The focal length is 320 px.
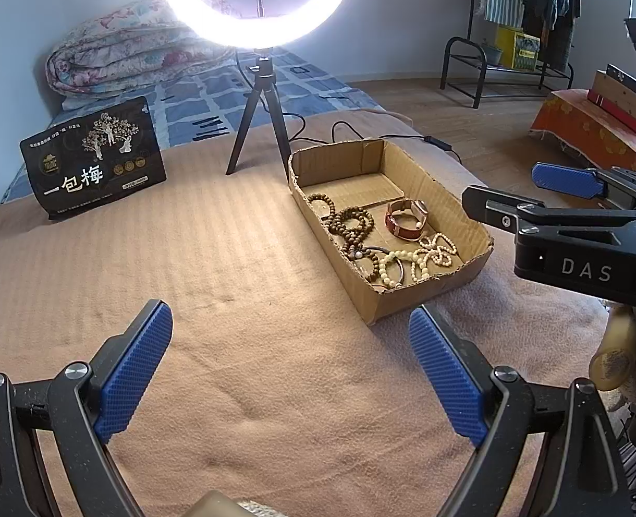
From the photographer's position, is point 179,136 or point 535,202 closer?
point 535,202

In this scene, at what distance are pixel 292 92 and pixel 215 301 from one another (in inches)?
26.87

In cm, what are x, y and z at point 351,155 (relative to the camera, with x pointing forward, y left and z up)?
(47.8, -5.4, 15.8)

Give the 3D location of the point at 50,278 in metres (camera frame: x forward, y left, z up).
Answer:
(0.338, 0.373, -0.043)

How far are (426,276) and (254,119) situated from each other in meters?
0.54

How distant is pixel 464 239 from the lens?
37.4 centimetres

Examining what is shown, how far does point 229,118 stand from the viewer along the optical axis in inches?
27.23

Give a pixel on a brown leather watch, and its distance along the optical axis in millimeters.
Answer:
[405,219], 435 millimeters

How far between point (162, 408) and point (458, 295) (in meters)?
0.34

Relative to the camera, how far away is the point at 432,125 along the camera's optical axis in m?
1.38

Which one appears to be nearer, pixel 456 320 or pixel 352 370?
pixel 352 370

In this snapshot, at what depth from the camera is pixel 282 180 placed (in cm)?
50.2

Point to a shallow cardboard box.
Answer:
[419,297]

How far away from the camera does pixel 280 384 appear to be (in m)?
0.29

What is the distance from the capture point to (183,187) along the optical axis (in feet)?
1.59

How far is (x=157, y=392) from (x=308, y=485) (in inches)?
6.51

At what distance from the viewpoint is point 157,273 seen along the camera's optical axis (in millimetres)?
365

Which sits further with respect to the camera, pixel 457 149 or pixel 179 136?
pixel 457 149

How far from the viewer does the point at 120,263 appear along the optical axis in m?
0.37
